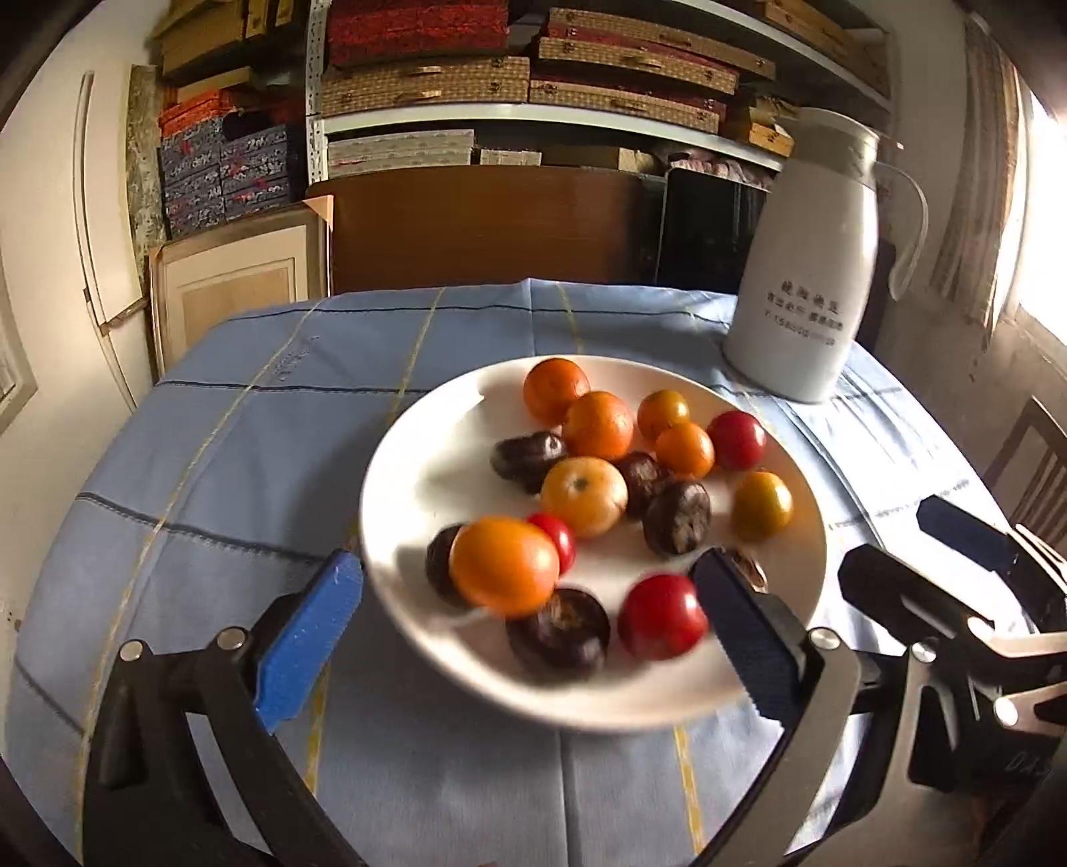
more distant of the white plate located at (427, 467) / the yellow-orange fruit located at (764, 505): white plate
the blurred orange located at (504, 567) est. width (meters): 0.041
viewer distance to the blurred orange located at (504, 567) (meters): 0.138
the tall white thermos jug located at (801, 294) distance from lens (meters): 0.299
